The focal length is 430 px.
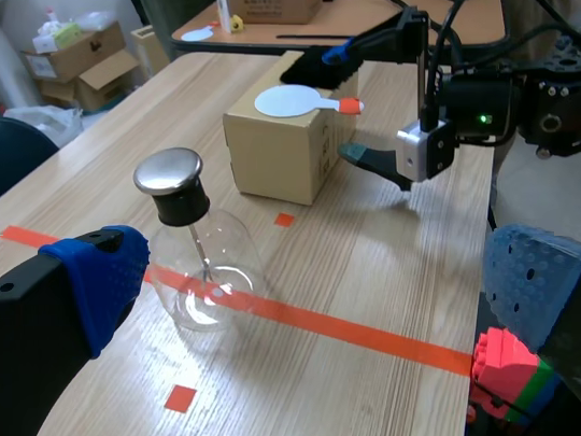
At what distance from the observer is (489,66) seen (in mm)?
330

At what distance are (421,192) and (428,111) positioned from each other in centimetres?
16.6

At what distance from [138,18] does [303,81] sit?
2345mm

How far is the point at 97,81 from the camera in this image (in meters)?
2.12

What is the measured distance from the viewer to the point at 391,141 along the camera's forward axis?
57.0 centimetres

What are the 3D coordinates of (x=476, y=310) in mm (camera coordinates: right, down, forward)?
(161, 81, 368)

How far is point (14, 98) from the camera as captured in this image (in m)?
2.14

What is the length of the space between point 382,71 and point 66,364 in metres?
0.73

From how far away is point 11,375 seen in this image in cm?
6.9

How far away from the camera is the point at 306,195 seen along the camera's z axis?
47.7cm

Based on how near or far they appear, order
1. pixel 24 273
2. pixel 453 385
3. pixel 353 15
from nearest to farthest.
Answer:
pixel 24 273
pixel 453 385
pixel 353 15

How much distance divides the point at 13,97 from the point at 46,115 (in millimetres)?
325

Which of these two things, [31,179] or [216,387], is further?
[31,179]

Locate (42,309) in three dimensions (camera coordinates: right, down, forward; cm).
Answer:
(-4.6, 1.7, 7.7)

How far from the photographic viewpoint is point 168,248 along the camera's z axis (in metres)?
0.33

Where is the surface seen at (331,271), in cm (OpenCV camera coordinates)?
(4.0, 5.3, 41.5)

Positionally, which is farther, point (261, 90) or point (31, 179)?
point (31, 179)

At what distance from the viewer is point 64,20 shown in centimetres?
218.9

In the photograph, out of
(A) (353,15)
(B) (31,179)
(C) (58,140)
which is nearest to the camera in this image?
(B) (31,179)

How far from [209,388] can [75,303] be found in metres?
0.28

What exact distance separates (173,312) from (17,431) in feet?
0.96

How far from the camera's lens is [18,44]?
2.13 metres

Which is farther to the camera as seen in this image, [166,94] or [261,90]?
[166,94]
